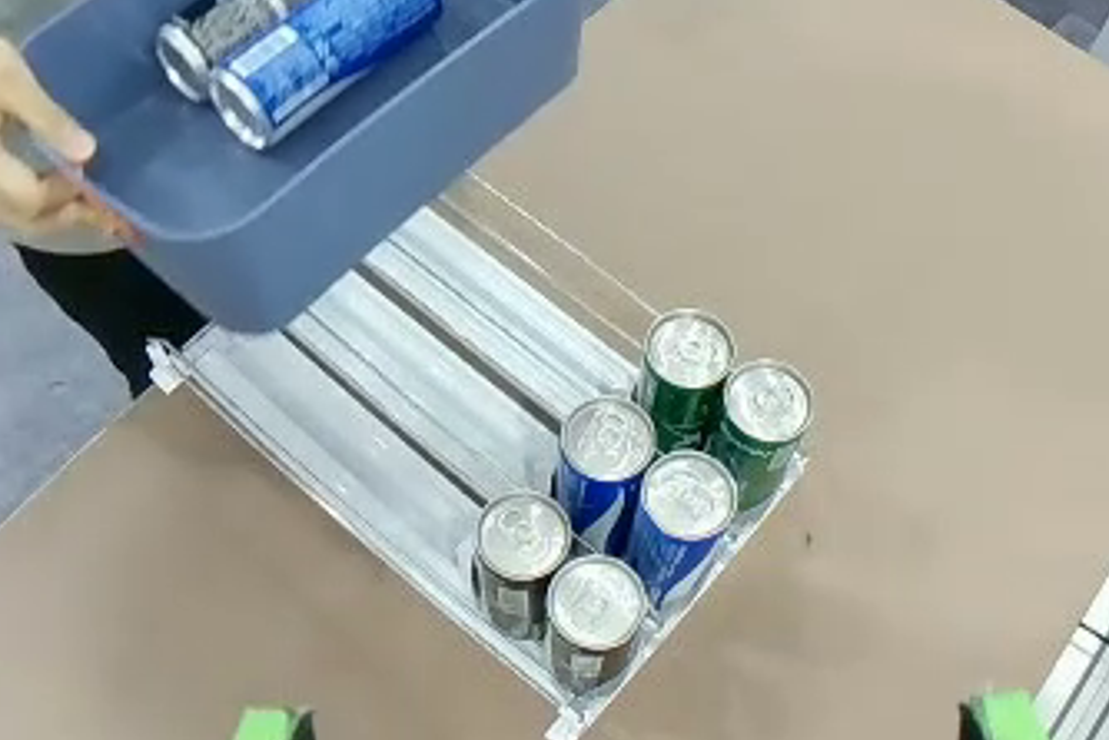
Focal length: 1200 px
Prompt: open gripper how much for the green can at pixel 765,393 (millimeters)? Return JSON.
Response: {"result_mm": 47}

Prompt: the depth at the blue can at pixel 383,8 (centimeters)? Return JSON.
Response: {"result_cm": 63.0}

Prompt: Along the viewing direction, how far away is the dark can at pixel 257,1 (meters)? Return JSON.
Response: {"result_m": 0.616}

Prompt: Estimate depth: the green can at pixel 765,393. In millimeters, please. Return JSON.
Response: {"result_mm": 669}

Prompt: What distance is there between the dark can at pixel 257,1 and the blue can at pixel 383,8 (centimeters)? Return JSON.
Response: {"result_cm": 7.1}

